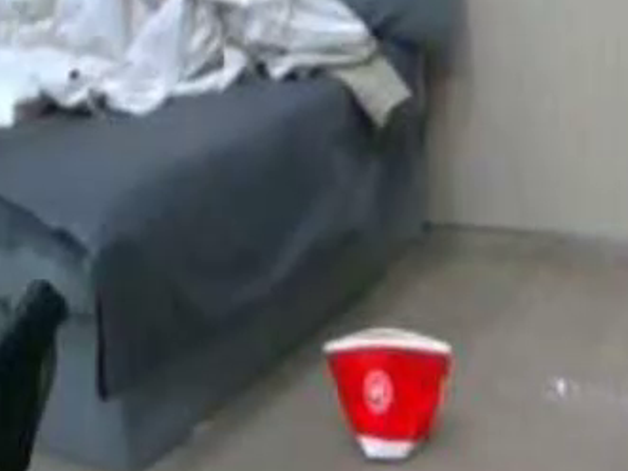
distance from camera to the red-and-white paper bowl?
107.5 centimeters

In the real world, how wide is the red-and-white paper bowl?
12.4 centimeters

